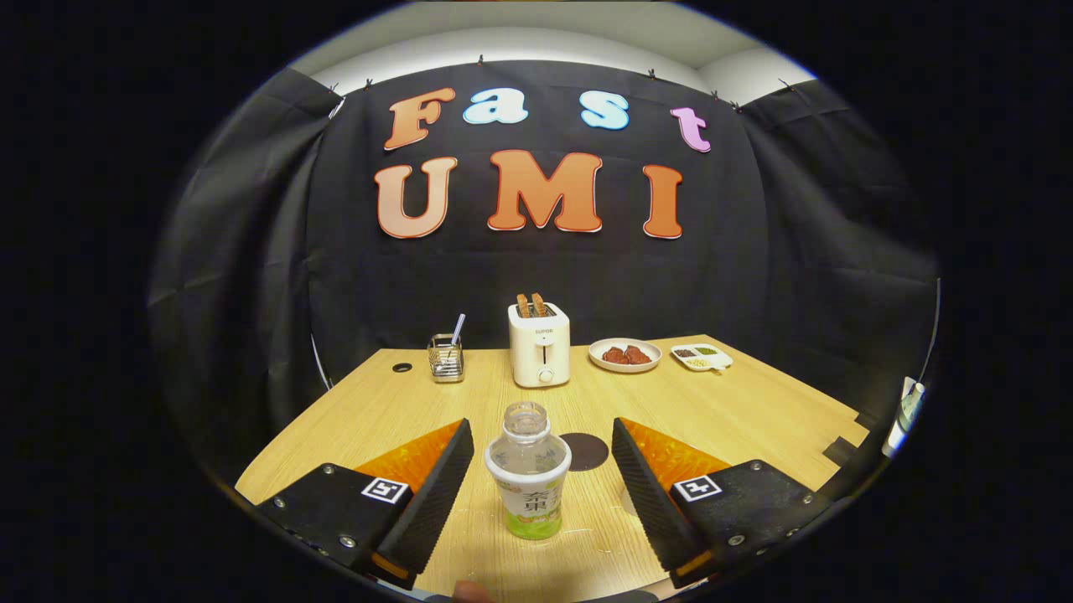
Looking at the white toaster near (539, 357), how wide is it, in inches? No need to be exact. About 4 in.
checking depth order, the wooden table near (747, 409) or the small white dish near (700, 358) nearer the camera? The wooden table is closer to the camera.
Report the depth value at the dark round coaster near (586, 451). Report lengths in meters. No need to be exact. About 0.34 m from the camera.
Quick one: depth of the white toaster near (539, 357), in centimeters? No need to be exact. 50 cm.
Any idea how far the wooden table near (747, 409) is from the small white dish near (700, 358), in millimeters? It comes to 242 mm.
